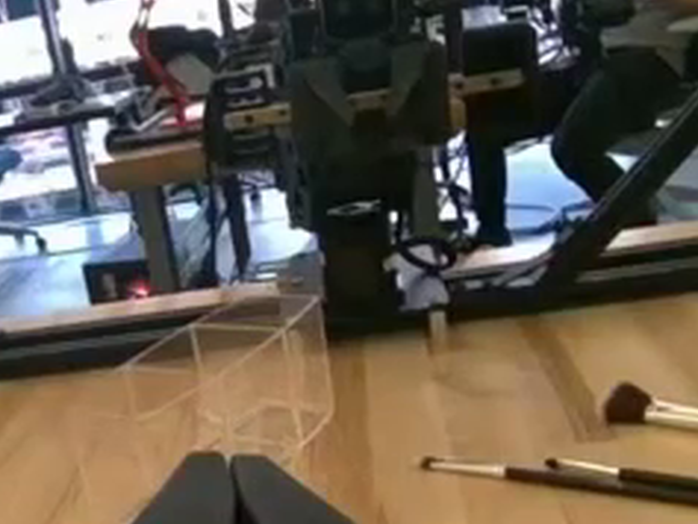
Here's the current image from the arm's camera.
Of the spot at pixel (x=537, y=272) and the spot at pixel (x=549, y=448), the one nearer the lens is the spot at pixel (x=549, y=448).
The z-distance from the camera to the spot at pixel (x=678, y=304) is 75.5 cm.
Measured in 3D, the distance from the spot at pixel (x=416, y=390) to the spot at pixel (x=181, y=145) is 148.5 cm.
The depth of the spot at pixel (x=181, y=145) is 205.0 cm.
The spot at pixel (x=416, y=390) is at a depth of 66.2 cm.
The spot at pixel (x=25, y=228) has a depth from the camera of 449.1 cm.
